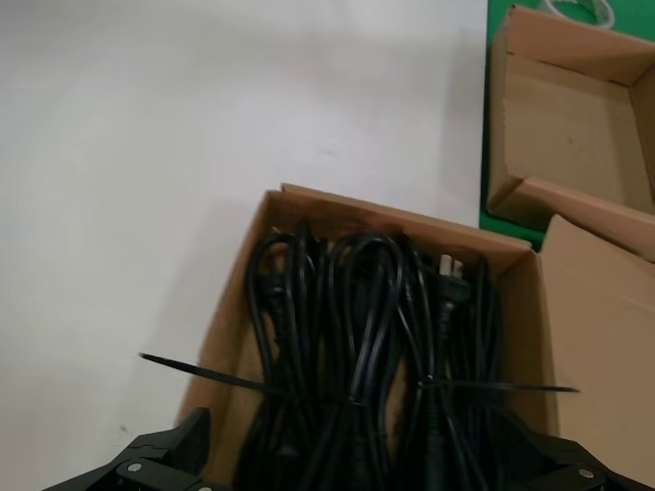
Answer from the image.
Any idea how far point (628, 354) is from point (487, 384) (millimetres)?
119
distance camera point (318, 343)
Answer in millimetres.
246
Say the depth of point (272, 252). Answer in millimetres.
282
What's the depth of point (487, 384) in this frame (millimetres)?
242
